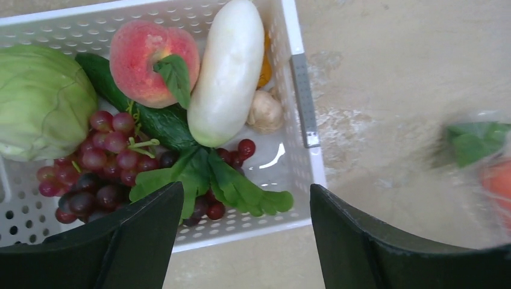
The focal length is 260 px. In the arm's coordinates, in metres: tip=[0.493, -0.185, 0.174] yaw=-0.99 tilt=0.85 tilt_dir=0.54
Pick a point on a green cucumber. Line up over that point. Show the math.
Green cucumber: at (164, 123)
Spot straight below the gripper: (245, 170)
Error right in the picture ≈ -0.078 m
Error up in the picture ≈ 0.047 m
Picture right, in the arm's axes = (cos(yaw), sin(yaw)) = (cos(-0.99), sin(-0.99)) = (0.549, -0.836)
Picture up, in the arm's axes = (-sin(yaw), cos(yaw)) = (0.836, 0.549)
Move = error right × picture right + error up × picture up = -0.078 × (0.549, -0.836) + 0.047 × (0.836, 0.549) = (-0.004, 0.091) m
Goal = tip + move = (0.493, -0.185) + (-0.004, 0.091) = (0.489, -0.094) m
Distance to move = √((-0.004)² + 0.091²) = 0.091 m
Already lined up (within 0.02 m)? 0.091 ≥ 0.02, so no
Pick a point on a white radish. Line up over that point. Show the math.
White radish: at (222, 96)
Spot straight below the gripper: (245, 170)
Error right in the picture ≈ -0.020 m
Error up in the picture ≈ 0.067 m
Picture right, in the arm's axes = (cos(yaw), sin(yaw)) = (cos(-0.99), sin(-0.99)) = (0.549, -0.836)
Picture up, in the arm's axes = (-sin(yaw), cos(yaw)) = (0.836, 0.549)
Move = error right × picture right + error up × picture up = -0.020 × (0.549, -0.836) + 0.067 × (0.836, 0.549) = (0.045, 0.054) m
Goal = tip + move = (0.493, -0.185) + (0.045, 0.054) = (0.538, -0.131) m
Distance to move = √(0.045² + 0.054²) = 0.070 m
Already lined up (within 0.02 m)? 0.070 ≥ 0.02, so no
